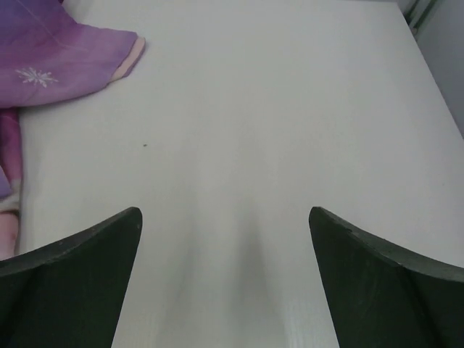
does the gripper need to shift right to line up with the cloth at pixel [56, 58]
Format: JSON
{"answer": false}
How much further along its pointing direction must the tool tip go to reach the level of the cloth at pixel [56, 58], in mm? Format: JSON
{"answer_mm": 232}
